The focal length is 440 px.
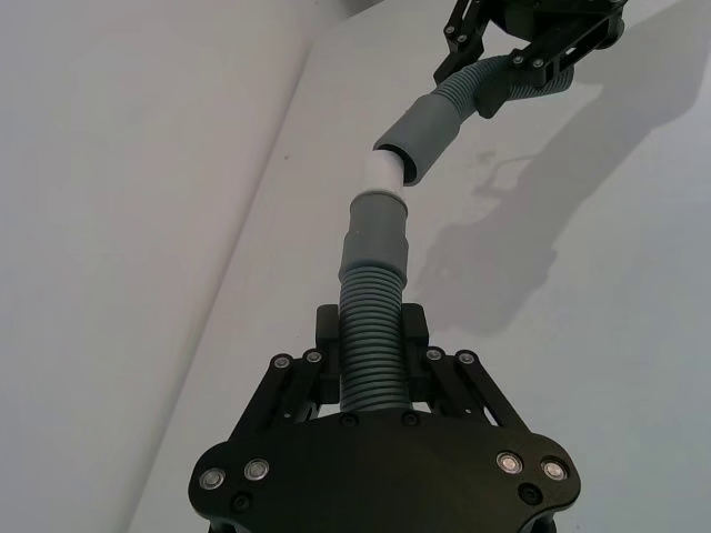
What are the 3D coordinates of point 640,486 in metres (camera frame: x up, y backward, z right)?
(-0.101, -0.200, 0.132)

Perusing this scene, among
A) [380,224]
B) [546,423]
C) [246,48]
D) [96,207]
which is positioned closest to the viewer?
[380,224]

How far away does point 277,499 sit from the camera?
0.289 feet

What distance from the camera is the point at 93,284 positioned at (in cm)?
34.8

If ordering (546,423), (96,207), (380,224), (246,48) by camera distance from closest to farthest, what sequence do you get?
(380,224) → (546,423) → (96,207) → (246,48)

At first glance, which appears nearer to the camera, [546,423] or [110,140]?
[546,423]

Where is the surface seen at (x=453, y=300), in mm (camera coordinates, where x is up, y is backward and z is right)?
(-23, -310, 70)

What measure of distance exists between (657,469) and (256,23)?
2.020 ft

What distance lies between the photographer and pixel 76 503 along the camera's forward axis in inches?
12.60

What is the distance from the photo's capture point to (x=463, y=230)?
0.354 metres

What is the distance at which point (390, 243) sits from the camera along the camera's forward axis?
163 millimetres

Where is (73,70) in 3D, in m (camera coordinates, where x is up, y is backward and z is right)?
(0.166, -0.362, -0.235)

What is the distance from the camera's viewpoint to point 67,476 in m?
0.319

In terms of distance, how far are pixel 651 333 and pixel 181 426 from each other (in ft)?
1.034

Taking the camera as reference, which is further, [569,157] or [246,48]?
[246,48]

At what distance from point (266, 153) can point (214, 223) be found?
13.7 cm

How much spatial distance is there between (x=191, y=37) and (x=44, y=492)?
17.83 inches

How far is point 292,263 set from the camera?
402 mm

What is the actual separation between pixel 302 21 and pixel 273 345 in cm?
54.7

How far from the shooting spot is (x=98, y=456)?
0.335m

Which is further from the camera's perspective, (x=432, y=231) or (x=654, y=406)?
(x=432, y=231)

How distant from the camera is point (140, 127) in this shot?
414mm

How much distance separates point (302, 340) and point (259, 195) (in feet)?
0.775
